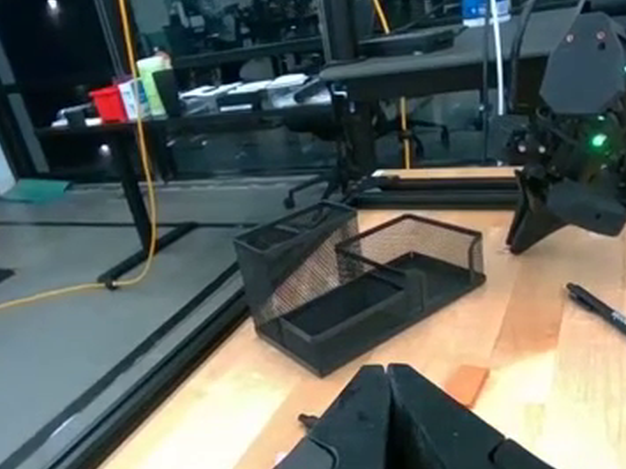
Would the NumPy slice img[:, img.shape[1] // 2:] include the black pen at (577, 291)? yes
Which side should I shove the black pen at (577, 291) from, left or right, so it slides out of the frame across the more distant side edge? right
